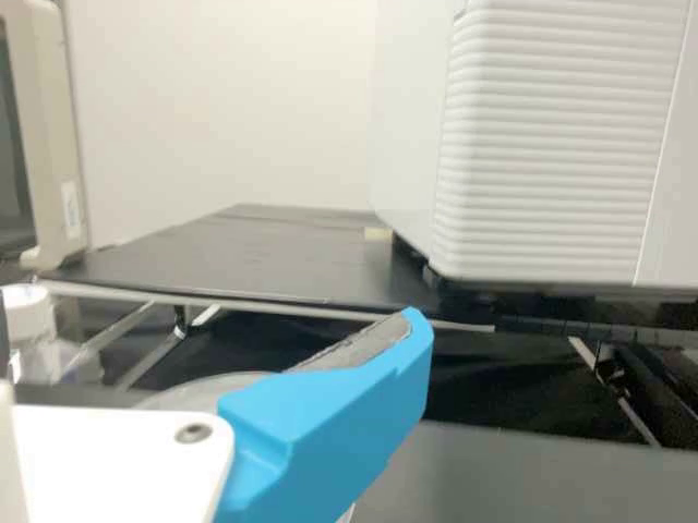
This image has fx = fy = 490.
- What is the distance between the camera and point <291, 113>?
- Roughly 1.101 m
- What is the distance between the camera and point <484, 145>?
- Roughly 0.303 m
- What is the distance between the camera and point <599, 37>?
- Roughly 0.287 m
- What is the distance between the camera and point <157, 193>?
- Roughly 1.184 m
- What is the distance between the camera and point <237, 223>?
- Roughly 0.795 m
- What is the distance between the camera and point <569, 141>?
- Roughly 0.303 m
